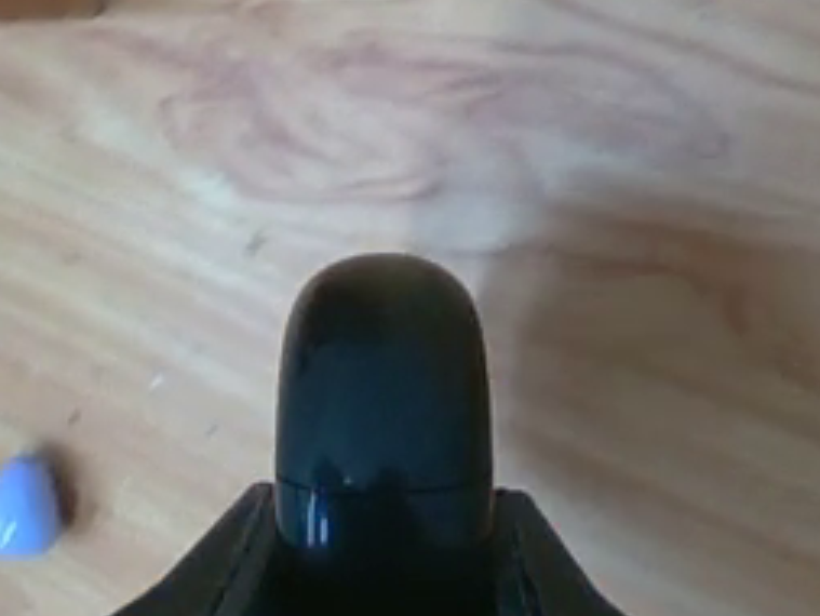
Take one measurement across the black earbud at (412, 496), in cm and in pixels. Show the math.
Actual size ≈ 1.9 cm
Edge pixels: (277, 496), (491, 496)
Size in pixels = 491 - 277 = 214 px
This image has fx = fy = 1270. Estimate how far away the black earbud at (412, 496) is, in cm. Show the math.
Depth = focal length × actual size / size in pixels = 1270 × 1.9 / 214 = 11.3 cm
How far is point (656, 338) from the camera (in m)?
0.151
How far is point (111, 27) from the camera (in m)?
0.182
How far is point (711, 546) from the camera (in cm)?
15.4
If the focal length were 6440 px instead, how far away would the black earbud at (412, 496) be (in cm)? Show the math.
Depth = focal length × actual size / size in pixels = 6440 × 1.9 / 214 = 57.2 cm
